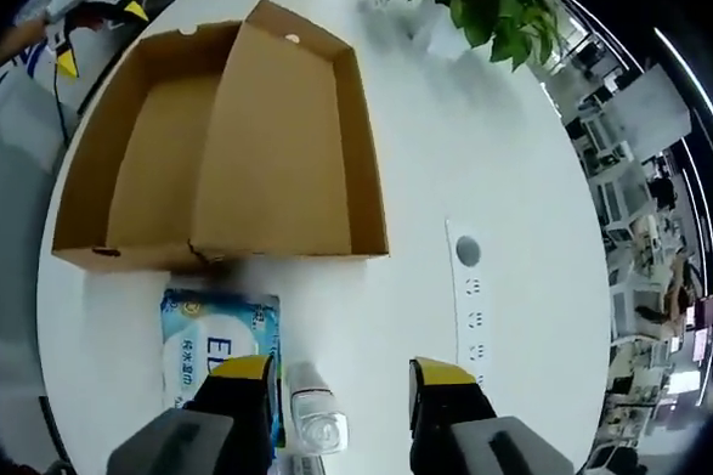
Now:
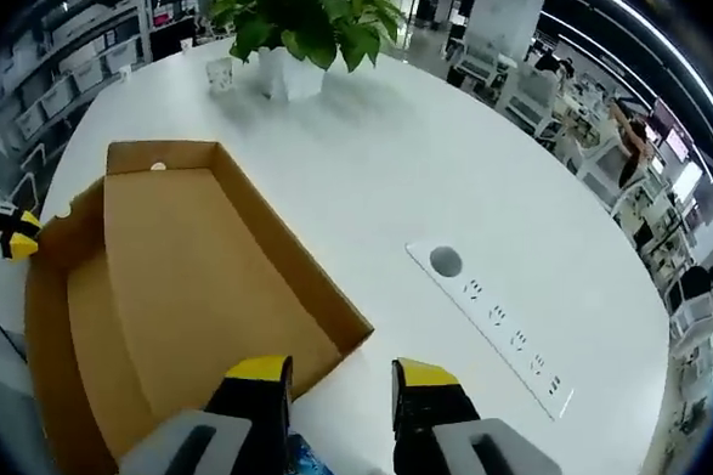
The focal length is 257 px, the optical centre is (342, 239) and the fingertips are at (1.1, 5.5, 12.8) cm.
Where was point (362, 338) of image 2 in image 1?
[375, 253]
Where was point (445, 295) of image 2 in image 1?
[450, 276]
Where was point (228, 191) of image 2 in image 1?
[340, 90]
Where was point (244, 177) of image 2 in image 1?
[361, 88]
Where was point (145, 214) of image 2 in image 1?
[267, 67]
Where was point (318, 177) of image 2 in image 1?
[418, 125]
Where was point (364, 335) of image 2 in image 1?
[377, 252]
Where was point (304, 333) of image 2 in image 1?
[335, 226]
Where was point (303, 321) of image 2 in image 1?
[340, 219]
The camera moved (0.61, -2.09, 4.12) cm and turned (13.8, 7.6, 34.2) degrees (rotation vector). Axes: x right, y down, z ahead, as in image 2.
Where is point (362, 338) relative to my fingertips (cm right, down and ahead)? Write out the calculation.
Same point in image 1: (375, 253)
Lens distortion: too large to triangulate
Depth by eye ≈ 18.7 cm
Right of the camera ≈ 1.5 cm
Down from the camera ≈ 7.6 cm
From the fingertips = (right, down, depth) - fingertips = (1.5, 7.6, 18.7) - (1.1, 5.5, 12.8) = (0.4, 2.1, 5.9) cm
Between the fingers? no
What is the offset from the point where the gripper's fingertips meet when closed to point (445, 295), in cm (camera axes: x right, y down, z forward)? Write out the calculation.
Same point in image 1: (450, 276)
Lens distortion: too large to triangulate
Depth by eye ≈ 25.2 cm
Right of the camera ≈ 10.8 cm
Down from the camera ≈ 5.9 cm
From the fingertips = (right, down, depth) - fingertips = (10.8, 5.9, 25.2) - (1.1, 5.5, 12.8) = (9.7, 0.4, 12.4) cm
Between the fingers? no
